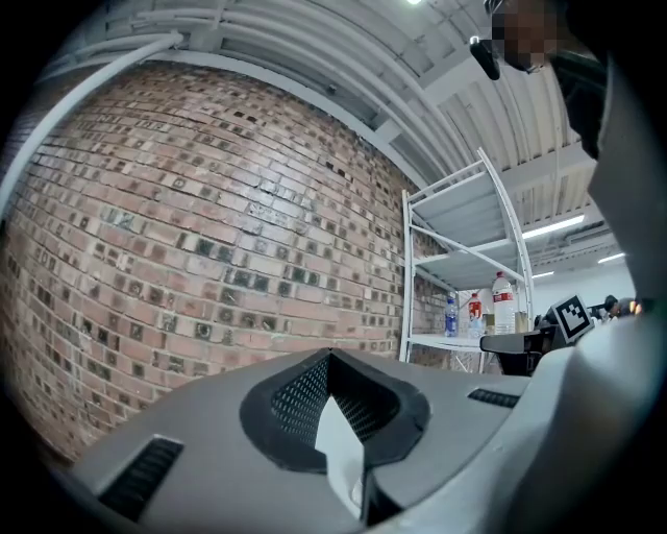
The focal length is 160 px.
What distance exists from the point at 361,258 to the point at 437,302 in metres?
0.875

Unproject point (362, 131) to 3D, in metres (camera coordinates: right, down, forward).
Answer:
(0.222, -1.072, 1.036)

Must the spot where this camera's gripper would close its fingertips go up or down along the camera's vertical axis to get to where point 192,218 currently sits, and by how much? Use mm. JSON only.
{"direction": "up", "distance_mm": 203}

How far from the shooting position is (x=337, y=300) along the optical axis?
62.9 cm

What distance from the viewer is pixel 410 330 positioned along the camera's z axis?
757 mm

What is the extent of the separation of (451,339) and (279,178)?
1065 millimetres

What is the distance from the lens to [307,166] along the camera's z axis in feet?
2.236

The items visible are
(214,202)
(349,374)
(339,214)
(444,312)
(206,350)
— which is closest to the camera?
(349,374)

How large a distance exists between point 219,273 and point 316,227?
0.399 metres

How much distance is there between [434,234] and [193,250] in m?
1.065

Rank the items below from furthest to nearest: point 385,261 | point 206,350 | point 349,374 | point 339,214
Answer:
point 385,261 → point 339,214 → point 206,350 → point 349,374

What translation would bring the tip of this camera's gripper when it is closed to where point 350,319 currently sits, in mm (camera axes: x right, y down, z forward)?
(61, 181, 537)

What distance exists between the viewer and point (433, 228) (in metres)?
1.194

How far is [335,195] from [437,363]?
142.8 cm

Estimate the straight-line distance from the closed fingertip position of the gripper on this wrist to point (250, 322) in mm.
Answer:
447

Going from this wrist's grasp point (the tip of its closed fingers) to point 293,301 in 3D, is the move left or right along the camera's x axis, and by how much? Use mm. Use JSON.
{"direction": "left", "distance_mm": 152}

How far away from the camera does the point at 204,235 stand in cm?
41.0

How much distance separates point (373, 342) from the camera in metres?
0.693

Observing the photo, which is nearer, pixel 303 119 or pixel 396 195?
pixel 303 119

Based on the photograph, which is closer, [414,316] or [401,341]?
[401,341]

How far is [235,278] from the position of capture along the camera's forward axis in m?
0.443

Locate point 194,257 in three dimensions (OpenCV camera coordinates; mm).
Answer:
(-425, -24, 384)

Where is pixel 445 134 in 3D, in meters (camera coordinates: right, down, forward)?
(1.019, -1.204, 1.011)

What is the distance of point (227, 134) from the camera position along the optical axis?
48.6cm

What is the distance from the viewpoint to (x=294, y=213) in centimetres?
60.0

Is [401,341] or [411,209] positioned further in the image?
[411,209]

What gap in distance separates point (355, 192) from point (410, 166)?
1.080m
